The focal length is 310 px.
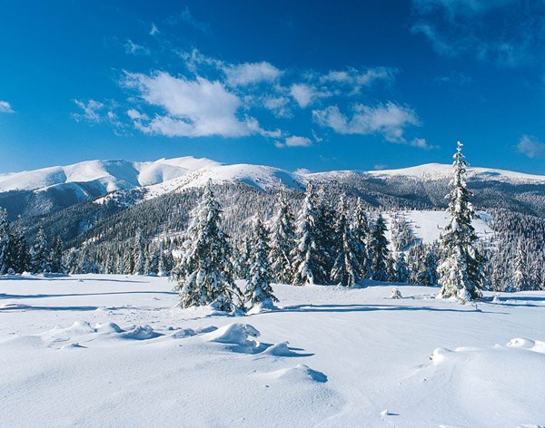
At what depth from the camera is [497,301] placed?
21500 mm

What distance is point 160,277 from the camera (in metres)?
36.7

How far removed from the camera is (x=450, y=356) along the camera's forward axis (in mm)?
5762

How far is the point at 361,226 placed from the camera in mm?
39625

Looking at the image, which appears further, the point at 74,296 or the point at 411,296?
the point at 411,296

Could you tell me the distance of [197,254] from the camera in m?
17.3

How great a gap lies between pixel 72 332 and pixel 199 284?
31.6 ft

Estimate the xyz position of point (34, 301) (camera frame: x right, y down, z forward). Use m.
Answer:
(-13.24, 4.89, 17.36)

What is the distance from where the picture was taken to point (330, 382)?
498 centimetres

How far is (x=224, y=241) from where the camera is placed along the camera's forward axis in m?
17.9

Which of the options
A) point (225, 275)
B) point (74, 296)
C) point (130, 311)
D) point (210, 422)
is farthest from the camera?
point (74, 296)

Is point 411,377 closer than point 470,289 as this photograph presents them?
Yes

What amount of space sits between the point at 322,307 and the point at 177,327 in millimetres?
9562

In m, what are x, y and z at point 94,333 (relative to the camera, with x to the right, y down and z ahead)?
(-4.01, 2.68, 7.00)

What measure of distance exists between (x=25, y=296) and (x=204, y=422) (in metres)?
22.0

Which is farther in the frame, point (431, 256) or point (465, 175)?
point (431, 256)

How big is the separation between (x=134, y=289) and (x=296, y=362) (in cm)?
2164

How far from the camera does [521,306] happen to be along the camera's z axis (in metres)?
18.1

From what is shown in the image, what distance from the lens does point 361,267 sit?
39781mm

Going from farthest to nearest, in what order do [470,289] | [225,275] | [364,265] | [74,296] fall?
[364,265], [470,289], [74,296], [225,275]

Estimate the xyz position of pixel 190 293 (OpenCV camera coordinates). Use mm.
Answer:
(-4396, 4250, 16656)

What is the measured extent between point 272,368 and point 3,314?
13343 millimetres

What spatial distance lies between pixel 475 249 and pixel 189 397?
2853 cm
